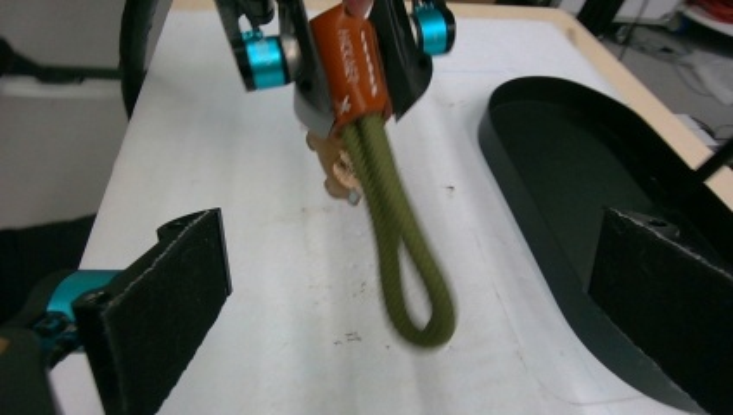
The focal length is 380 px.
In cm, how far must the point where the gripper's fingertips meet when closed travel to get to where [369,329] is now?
13.2

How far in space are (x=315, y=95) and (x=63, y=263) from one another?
388 millimetres

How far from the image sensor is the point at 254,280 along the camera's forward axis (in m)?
0.24

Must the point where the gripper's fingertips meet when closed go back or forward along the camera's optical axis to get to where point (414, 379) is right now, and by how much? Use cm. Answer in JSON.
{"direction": "forward", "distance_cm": 9.9}

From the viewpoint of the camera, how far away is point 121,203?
0.26 meters

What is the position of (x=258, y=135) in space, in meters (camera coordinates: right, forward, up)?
(-0.092, 0.322, 0.061)

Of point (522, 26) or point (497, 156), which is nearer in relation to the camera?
point (497, 156)

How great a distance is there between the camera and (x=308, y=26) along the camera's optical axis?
0.11 m

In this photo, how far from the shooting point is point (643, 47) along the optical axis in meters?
2.10

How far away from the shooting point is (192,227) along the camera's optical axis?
0.08 meters

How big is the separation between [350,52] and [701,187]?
32.7cm

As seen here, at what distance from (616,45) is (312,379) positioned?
2.53 m

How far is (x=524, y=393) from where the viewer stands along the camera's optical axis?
21.3 centimetres

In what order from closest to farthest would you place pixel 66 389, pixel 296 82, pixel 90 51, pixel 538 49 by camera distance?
pixel 296 82
pixel 66 389
pixel 538 49
pixel 90 51

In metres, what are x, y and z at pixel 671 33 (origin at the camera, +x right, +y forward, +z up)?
(1.844, 2.255, 1.046)

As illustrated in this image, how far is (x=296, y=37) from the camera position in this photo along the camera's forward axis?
0.361 ft

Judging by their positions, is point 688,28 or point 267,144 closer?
point 267,144

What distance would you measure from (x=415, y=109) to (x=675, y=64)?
238.9 centimetres

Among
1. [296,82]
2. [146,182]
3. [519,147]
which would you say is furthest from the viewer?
[519,147]

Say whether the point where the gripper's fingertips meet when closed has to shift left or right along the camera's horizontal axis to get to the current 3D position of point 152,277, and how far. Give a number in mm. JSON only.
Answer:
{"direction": "left", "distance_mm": 44}

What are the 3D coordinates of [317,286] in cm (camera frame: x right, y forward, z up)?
(-3.1, 24.0, -5.1)

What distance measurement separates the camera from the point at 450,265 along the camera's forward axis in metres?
0.26

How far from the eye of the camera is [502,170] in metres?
0.30

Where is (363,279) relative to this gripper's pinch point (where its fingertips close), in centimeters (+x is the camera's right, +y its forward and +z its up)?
(-1.0, 13.5, -4.1)

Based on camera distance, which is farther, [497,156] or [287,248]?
[497,156]

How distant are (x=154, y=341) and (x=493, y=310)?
220 millimetres

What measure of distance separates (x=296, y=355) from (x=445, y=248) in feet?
0.41
